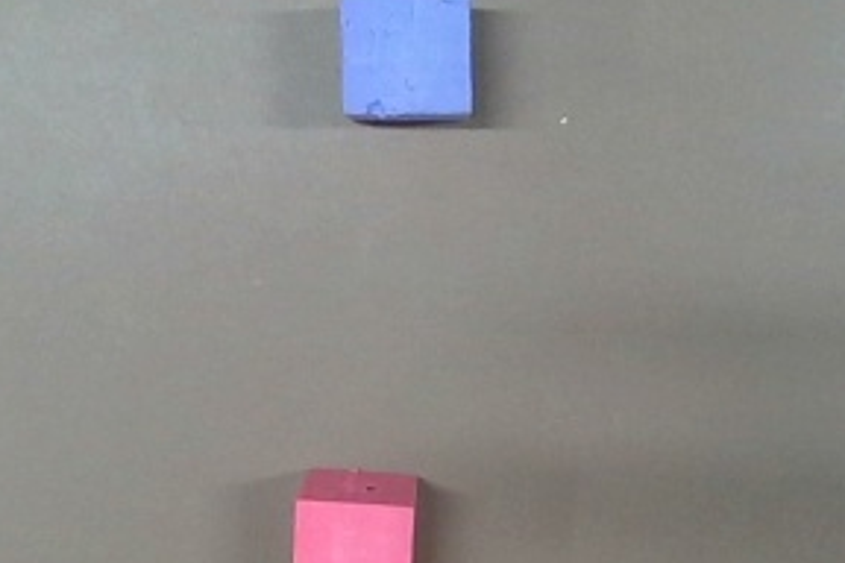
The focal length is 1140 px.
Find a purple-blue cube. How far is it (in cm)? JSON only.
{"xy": [400, 30], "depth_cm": 53.2}
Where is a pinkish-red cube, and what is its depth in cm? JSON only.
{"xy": [353, 520], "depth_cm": 56.9}
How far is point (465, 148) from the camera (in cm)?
59.7
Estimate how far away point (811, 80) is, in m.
0.586
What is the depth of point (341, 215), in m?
0.605
